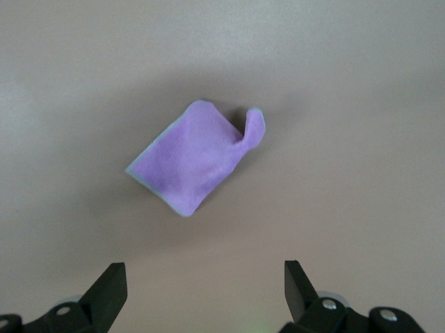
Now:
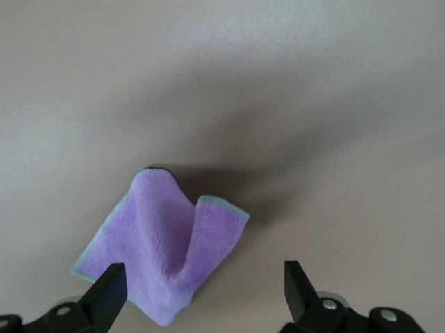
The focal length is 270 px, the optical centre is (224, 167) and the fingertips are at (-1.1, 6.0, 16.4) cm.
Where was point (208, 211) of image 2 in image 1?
[253, 116]
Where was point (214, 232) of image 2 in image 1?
[257, 125]
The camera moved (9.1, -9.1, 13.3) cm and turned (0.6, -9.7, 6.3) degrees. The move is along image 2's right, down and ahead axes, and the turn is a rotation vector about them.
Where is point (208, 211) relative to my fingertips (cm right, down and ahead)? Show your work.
In image 1: (253, 116)
Lens distortion: small
Corrected for the turn = (253, 116) rotated by (-0.6, 9.7, -6.3) degrees = (294, 112)
Disparity in y = 112 - 211 = -99 px
Pixels from centre = 112 - 167 = -55 px
Depth = (focal length · move down - pixels from centre · move ahead) / disparity = (270 · (-9.1) - (-55) · 13.3) / (-99) = (-2457 - (-731.5)) / (-99) = -1725.5 / (-99) = 17.4 cm
Right of the camera = (x - centre x) · depth / focal length = (208 - 224) · 17.4 / 270 = -1.0 cm
Down from the camera = (y - centre y) · depth / focal length = (211 - 167) · 17.4 / 270 = 2.8 cm
From the fingertips = (right, down, depth) - fingertips = (-1.0, 2.8, 17.4) - (-1.1, 6.0, 16.4) = (0.1, -3.2, 1.0) cm
Between the fingers? no
